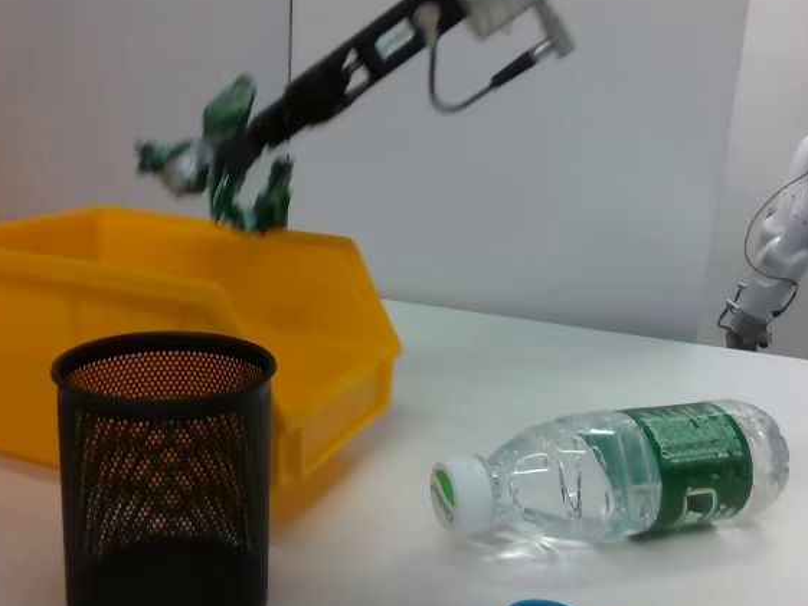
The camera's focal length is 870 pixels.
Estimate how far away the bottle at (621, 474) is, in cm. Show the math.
Real size: about 17.5 cm
Opposite edges: (433, 498), (789, 453)
Apparent size = sqrt((789 - 433)^2 + (498 - 453)^2) = 359 px
Distance from the camera = focal length * real size / apparent size = 870 * 17.5 / 359 = 42.4 cm
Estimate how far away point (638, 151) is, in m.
0.749
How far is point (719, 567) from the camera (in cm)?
40.2
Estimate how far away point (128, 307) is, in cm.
40.5
